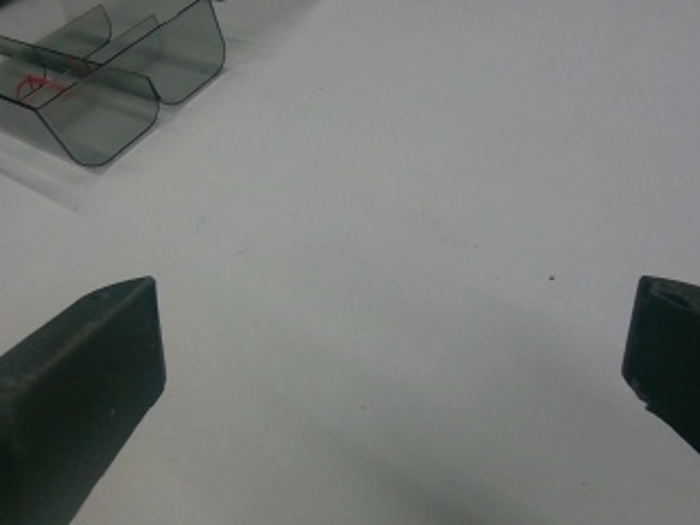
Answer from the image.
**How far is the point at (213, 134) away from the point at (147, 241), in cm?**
7.8

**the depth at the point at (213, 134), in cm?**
26.4

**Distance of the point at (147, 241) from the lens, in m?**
0.219

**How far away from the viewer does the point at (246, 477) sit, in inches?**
5.8

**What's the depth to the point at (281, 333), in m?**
0.178

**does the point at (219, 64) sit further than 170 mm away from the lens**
Yes

